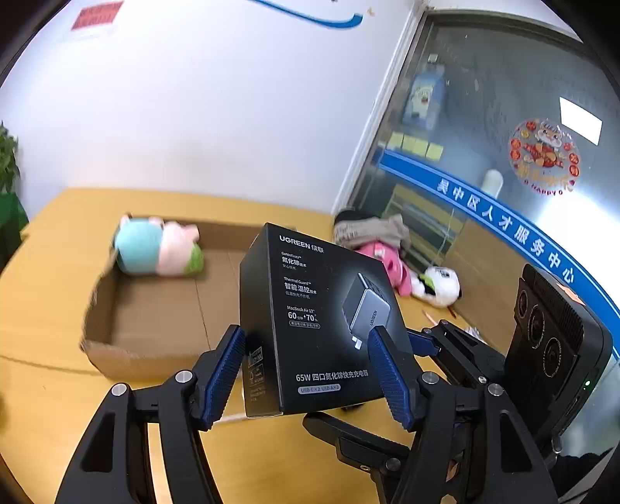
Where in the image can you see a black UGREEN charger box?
[318,322]

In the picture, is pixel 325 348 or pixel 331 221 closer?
pixel 325 348

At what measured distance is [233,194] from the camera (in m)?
0.965

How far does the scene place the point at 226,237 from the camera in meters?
0.558

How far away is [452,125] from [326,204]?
30.16 inches

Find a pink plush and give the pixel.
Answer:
(391, 268)

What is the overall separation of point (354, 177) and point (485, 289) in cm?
83.6

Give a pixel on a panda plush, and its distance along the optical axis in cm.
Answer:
(438, 287), 71.1 cm

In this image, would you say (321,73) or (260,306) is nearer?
(260,306)

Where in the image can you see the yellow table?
(43, 407)

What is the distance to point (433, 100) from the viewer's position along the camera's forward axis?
0.823 metres

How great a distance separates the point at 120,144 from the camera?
0.600 m

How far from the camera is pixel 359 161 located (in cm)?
112.6

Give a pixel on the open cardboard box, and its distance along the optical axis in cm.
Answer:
[155,322], 32.9 cm

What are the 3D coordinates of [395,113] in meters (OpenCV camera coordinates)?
(0.469, -0.814, 0.999)

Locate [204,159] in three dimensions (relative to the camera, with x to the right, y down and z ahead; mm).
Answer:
(-406, -429, 816)

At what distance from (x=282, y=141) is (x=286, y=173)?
0.504 feet

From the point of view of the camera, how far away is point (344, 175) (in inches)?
45.78

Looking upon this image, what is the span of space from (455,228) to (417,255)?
0.224 m

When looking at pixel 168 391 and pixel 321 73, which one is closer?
pixel 168 391

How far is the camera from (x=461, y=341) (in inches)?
6.23

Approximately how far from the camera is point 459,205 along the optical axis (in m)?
0.788
